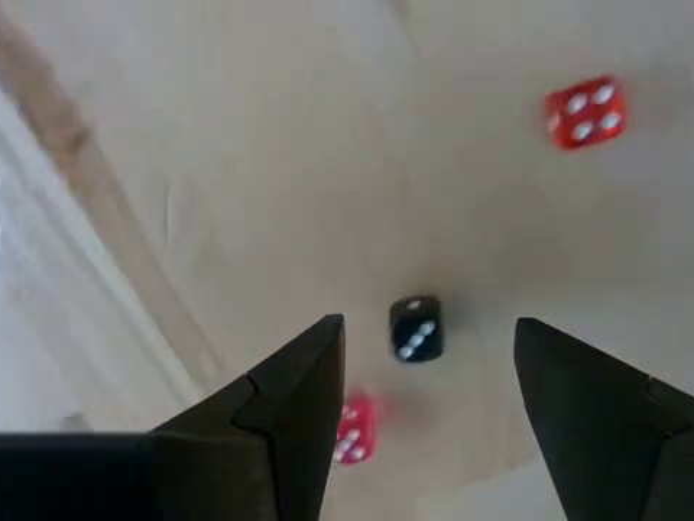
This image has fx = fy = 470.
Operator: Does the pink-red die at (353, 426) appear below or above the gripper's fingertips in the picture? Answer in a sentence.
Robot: The pink-red die at (353, 426) appears below the gripper's fingertips in the picture.
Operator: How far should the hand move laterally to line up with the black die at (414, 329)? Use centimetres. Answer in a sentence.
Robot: Compared with the fingertips, the black die at (414, 329) sits off to the side by 0.3 cm to the left.
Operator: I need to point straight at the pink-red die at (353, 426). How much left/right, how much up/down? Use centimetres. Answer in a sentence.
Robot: In its own frame, the gripper should go toward the pink-red die at (353, 426) by 2.0 cm to the left and 3.5 cm down.
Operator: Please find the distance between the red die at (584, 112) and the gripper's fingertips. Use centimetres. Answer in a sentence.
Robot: The gap between the jaw tips and the red die at (584, 112) is about 6.5 cm.
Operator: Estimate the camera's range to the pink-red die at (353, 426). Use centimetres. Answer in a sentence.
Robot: The distance between the camera and the pink-red die at (353, 426) comes out to 13.5 cm.
